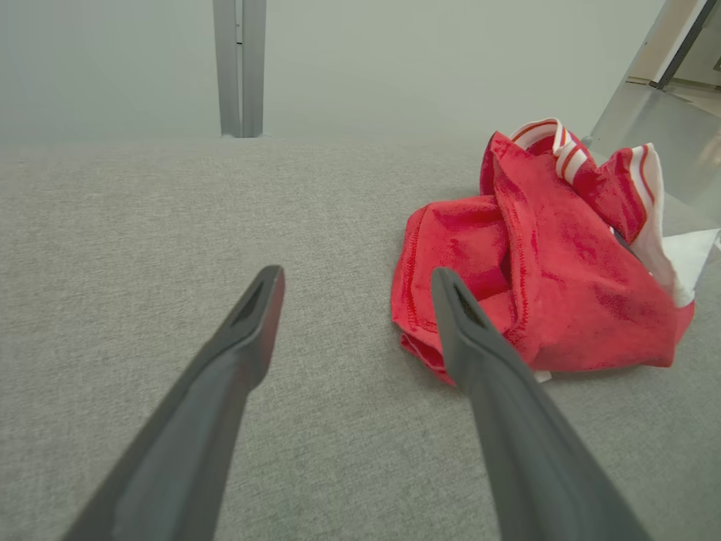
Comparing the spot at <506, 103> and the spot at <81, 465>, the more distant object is the spot at <506, 103>.
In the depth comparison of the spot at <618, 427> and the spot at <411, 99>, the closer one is the spot at <618, 427>.
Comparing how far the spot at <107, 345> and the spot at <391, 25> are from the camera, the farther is the spot at <391, 25>.
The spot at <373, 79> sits 70.4 centimeters from the camera.
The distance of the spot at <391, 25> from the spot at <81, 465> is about 74.7 centimeters.
